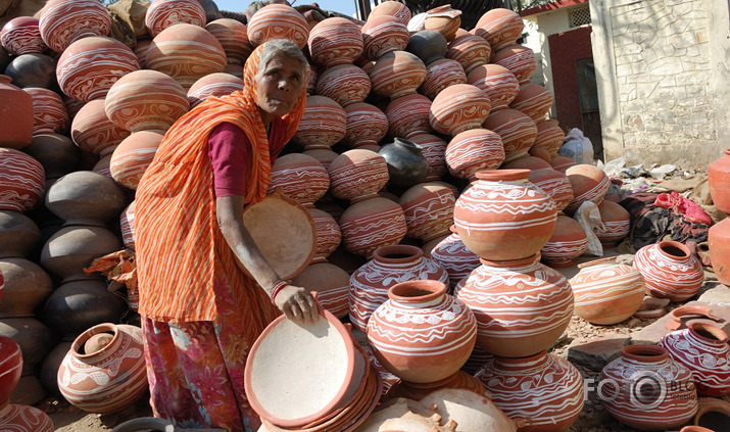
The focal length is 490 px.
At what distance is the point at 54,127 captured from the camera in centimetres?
414

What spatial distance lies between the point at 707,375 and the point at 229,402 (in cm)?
236

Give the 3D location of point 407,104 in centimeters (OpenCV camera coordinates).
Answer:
(42, -109, 481)

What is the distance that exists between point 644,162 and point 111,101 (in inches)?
323

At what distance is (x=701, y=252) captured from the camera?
4.52 m

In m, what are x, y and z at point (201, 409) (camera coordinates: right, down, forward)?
(-0.69, 0.81, 2.05)

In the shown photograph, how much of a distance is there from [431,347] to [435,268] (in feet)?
3.48

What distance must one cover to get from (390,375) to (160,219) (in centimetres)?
148

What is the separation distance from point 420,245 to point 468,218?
2.11 meters

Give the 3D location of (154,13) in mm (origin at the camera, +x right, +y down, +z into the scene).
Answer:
(-1934, -1859, 4496)

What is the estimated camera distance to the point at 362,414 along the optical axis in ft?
5.43

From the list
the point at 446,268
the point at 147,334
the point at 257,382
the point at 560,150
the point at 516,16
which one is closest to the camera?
the point at 257,382

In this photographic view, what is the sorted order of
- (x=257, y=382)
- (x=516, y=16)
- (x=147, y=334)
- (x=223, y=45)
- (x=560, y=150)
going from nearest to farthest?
(x=257, y=382)
(x=147, y=334)
(x=223, y=45)
(x=516, y=16)
(x=560, y=150)

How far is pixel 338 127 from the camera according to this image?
428 centimetres

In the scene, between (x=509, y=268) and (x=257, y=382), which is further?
(x=509, y=268)

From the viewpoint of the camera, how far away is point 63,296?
3182mm

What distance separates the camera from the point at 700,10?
24.8ft

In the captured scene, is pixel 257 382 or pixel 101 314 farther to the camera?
pixel 101 314

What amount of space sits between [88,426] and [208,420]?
131 centimetres

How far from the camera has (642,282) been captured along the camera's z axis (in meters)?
3.55

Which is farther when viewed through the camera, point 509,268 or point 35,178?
point 35,178

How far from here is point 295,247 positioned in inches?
88.8

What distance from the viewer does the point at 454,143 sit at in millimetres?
4453
